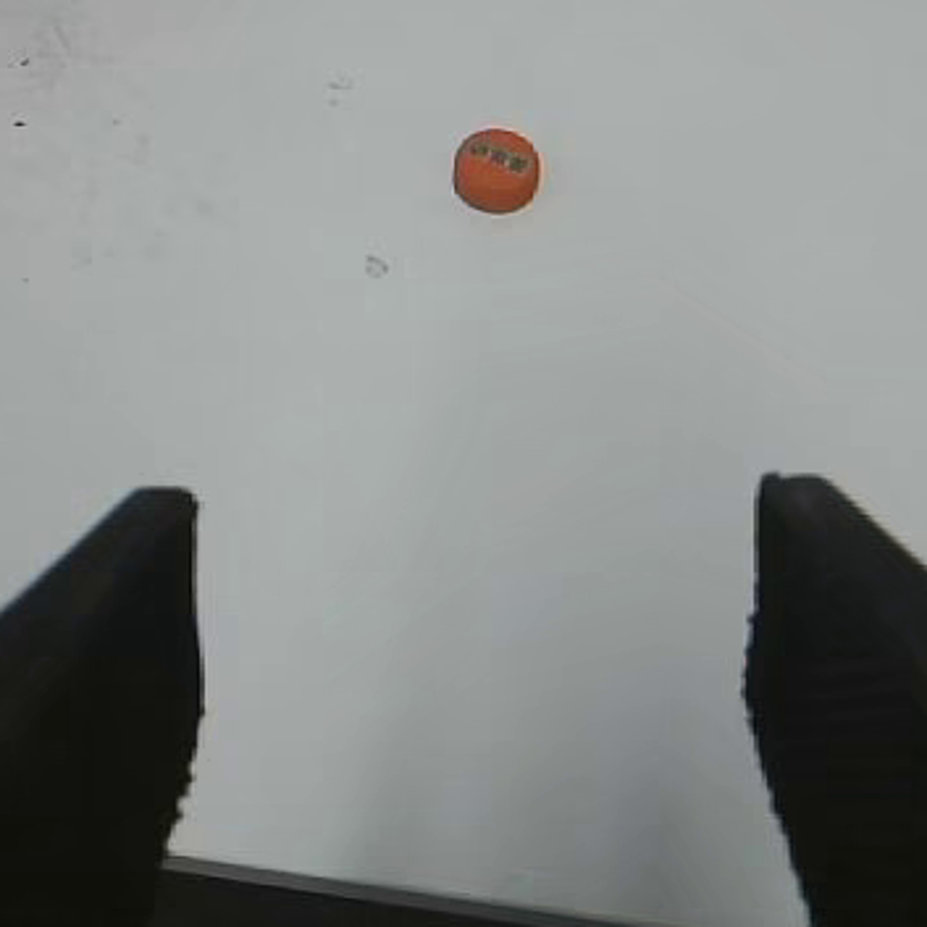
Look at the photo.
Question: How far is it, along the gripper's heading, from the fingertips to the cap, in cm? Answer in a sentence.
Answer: Projected onto the approach axis, the distance from the fingertips to the cap comes to 30.5 cm.

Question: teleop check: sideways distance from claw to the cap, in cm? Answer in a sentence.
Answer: The arm's lateral step to align the jaws with the cap is 1.0 cm right.

